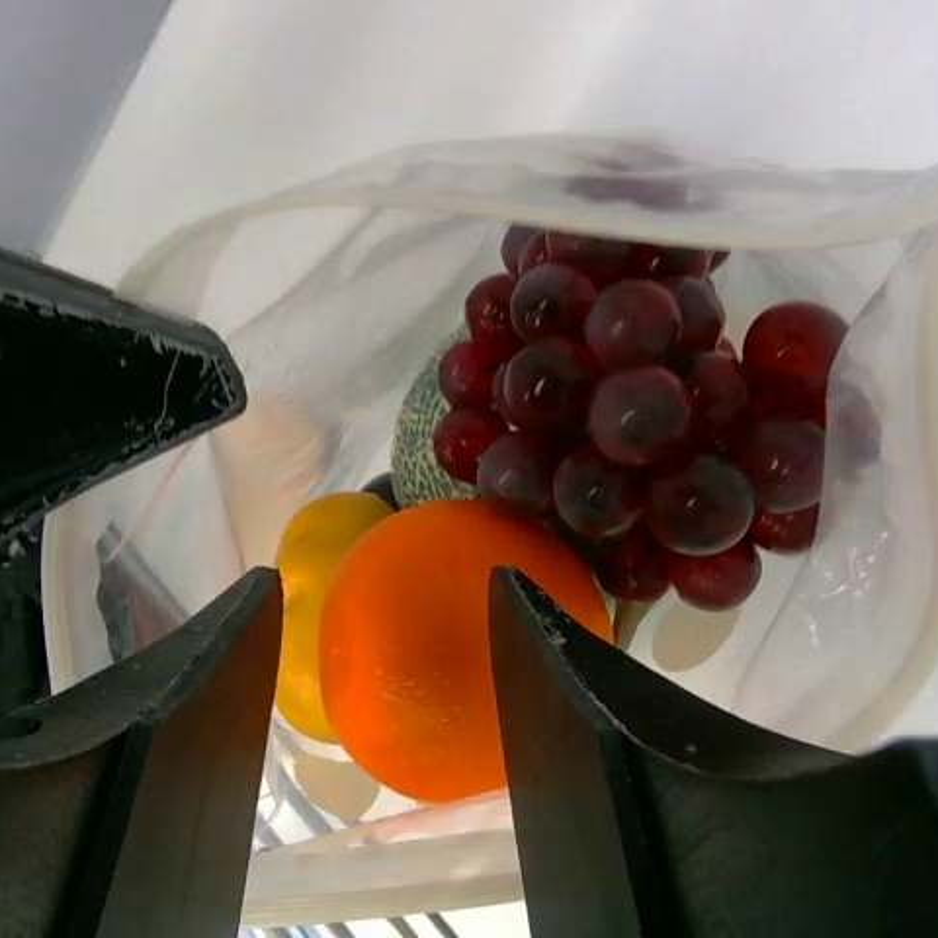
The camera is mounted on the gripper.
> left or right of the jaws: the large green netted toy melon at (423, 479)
Easy: right.
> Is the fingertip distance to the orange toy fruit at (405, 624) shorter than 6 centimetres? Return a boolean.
True
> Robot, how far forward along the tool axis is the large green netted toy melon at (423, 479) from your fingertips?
7.4 centimetres forward.
